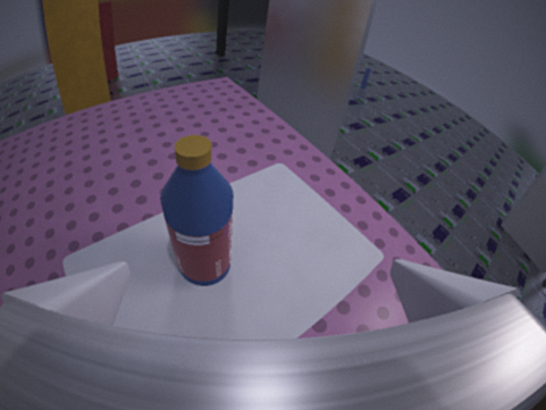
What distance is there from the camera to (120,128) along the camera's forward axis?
500 mm

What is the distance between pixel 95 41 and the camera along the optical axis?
1049 mm

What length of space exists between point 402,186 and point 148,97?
159.6 cm

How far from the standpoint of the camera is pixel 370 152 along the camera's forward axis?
1846 mm

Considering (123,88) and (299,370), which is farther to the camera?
(123,88)

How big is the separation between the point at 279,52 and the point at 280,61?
62 millimetres

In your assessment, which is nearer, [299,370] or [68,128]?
[299,370]

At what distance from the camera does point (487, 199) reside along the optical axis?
173.6 cm

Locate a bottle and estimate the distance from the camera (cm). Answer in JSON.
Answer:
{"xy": [199, 212], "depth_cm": 21.2}

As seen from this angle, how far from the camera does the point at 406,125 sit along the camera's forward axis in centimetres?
232.5

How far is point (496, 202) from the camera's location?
173.2 cm

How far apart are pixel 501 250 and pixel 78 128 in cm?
232.0

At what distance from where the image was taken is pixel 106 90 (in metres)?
1.302

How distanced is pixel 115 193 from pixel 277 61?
1.503 metres

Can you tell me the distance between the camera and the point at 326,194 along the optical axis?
0.450 m

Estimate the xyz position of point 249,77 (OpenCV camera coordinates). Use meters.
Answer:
(-0.240, -1.313, 2.494)

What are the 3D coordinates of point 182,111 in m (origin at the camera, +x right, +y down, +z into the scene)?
(-0.216, -0.220, 0.573)

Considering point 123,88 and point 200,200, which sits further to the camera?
point 123,88
